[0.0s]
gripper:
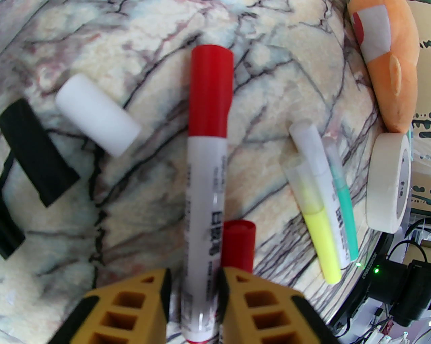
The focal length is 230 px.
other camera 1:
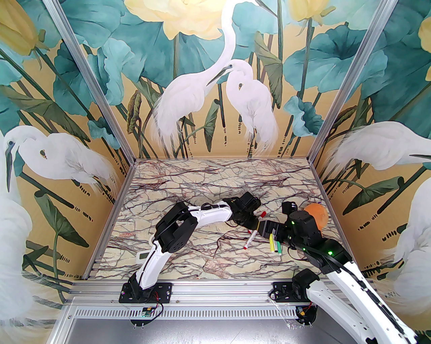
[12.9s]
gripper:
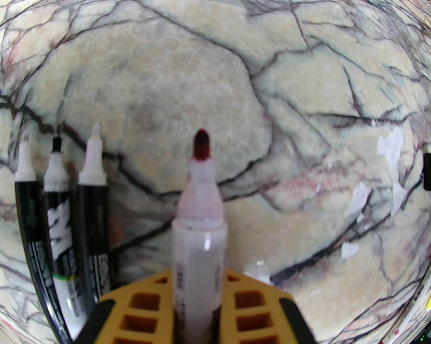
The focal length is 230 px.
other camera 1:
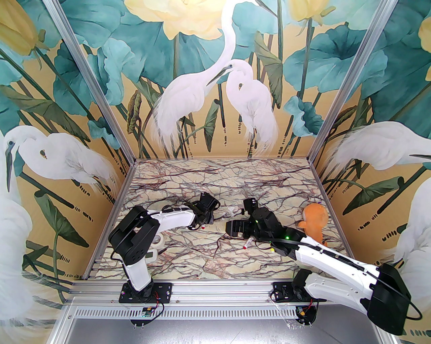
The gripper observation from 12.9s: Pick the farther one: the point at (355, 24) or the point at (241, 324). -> point at (355, 24)
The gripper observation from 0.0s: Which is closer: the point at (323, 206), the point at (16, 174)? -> point at (16, 174)
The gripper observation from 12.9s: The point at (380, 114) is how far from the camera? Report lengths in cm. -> 10.2
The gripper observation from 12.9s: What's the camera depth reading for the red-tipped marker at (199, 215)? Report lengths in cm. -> 5.4
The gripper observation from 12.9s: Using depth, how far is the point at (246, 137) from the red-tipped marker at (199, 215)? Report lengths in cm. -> 5.6
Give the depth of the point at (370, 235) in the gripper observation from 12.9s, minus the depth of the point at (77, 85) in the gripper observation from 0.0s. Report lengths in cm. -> 3.8
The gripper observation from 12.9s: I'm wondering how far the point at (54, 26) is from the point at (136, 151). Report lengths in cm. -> 10.9
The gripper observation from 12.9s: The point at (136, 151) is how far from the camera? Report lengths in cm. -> 9.9
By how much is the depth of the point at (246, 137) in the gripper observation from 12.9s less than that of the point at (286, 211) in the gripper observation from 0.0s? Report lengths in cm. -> 2.1
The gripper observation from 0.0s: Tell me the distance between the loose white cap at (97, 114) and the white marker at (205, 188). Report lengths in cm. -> 4.6
